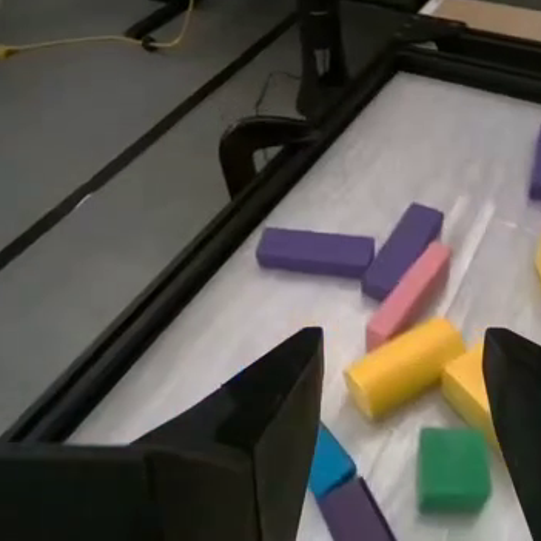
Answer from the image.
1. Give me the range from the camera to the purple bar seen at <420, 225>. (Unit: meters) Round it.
0.34 m
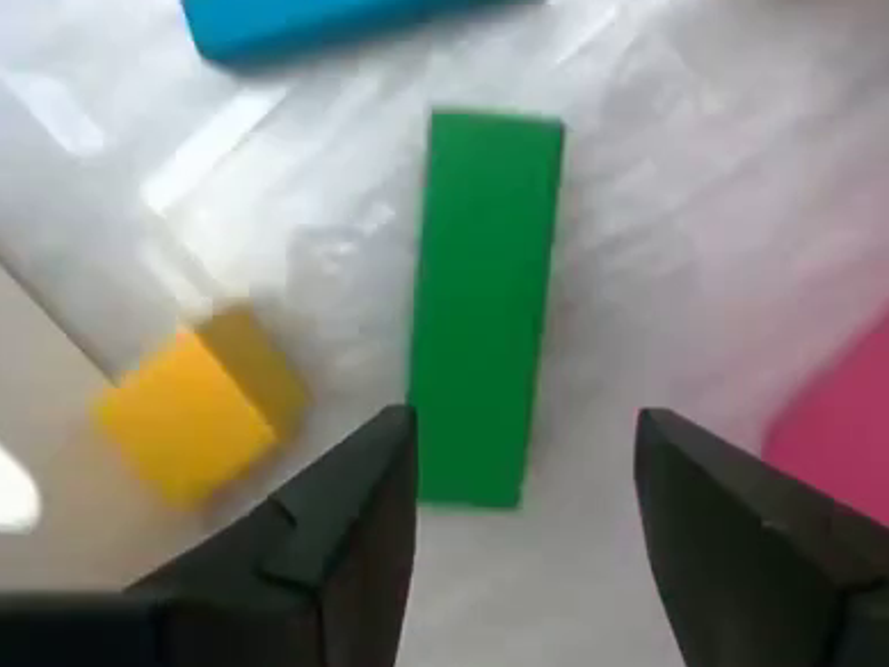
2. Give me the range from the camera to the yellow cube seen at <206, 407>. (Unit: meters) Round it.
0.15 m
